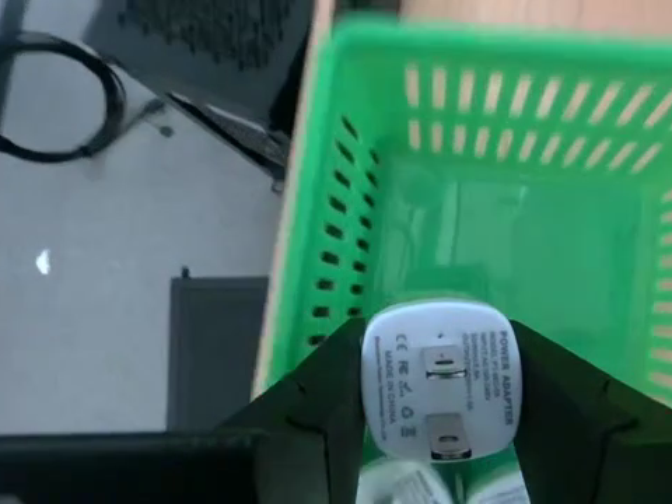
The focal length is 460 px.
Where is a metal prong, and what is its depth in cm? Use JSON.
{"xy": [448, 443], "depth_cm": 8.2}
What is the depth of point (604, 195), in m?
0.14
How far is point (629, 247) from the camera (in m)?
0.14
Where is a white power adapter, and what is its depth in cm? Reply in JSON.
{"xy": [438, 364], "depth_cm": 8.5}
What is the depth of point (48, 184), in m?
1.11
